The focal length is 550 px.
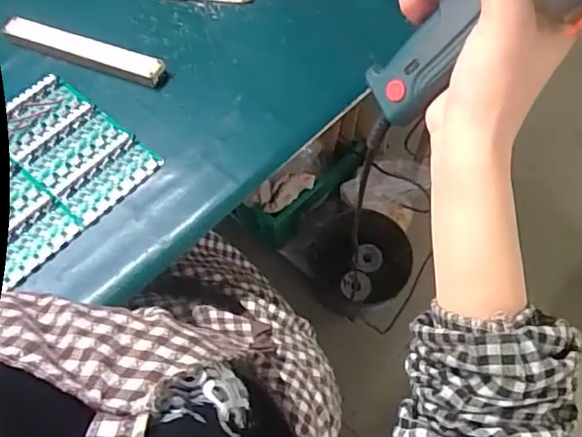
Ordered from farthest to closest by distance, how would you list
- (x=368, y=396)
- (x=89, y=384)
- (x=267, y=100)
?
1. (x=368, y=396)
2. (x=267, y=100)
3. (x=89, y=384)

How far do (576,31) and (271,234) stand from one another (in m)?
1.000

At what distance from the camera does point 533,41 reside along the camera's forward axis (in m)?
0.257

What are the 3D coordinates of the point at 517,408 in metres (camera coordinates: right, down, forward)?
(0.120, 0.100, 0.283)

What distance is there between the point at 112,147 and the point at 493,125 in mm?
417

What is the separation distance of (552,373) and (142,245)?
1.232 ft

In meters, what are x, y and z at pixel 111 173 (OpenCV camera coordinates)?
(-0.182, -0.046, 0.561)

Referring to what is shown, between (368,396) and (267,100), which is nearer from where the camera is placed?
(267,100)

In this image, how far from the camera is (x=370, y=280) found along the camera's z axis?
1.167 metres

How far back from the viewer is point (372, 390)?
1141mm

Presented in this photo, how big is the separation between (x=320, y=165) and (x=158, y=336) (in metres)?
0.961

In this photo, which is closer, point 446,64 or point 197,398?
point 197,398

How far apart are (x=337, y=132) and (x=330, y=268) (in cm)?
29.8

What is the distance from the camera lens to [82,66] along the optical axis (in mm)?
634

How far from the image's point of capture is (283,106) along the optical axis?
0.602 m

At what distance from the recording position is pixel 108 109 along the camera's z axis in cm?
61.4

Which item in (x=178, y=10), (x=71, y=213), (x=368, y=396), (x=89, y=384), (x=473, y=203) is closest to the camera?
(x=89, y=384)

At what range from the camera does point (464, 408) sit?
29.0cm

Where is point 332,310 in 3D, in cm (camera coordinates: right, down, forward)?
(9.0, 19.9, 118.3)

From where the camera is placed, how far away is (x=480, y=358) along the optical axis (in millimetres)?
281

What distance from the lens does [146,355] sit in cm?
28.4

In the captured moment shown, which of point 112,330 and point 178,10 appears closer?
point 112,330

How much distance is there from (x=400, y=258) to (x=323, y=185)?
229 millimetres
